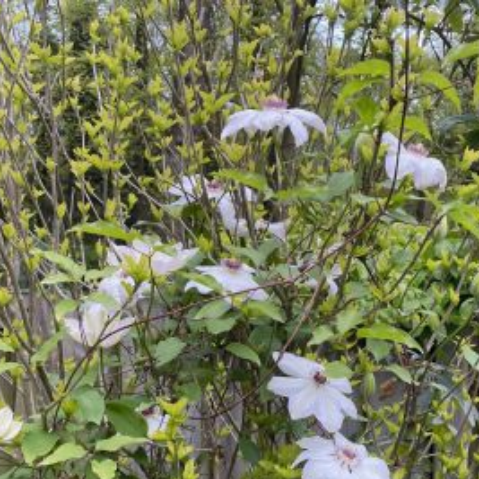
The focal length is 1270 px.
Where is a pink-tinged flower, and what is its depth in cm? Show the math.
Pixel: (275, 121)
Opposite edges: (226, 121), (323, 121)
Size in the image = 323 − 226 = 97 px
Physical size ≈ 13.4 cm
Depth = focal length × physical size / size in the image = 1270 × 13.4 / 97 = 175.4 cm
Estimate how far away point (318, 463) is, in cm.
176.2
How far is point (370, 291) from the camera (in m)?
1.927
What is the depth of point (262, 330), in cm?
181.6
